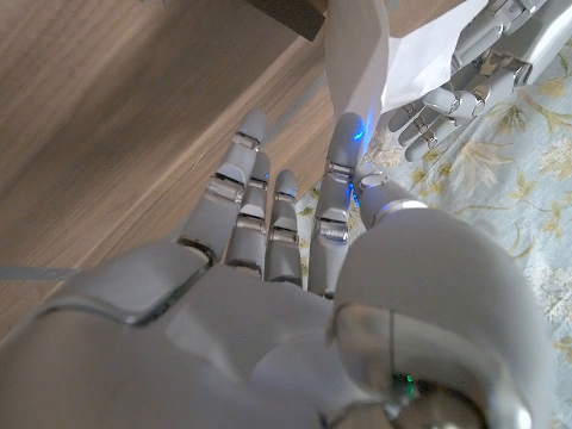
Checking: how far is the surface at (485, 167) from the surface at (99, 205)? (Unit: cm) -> Estimated: 63.9 cm.
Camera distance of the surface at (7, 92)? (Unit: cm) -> Around 19.5 cm.
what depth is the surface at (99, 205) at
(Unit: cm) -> Approximately 29.7 cm.
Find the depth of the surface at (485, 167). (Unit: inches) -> 19.9 in.
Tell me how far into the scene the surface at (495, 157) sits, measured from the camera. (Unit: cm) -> The surface at (495, 157) sits about 50.0 cm away.
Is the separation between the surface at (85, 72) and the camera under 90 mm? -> no
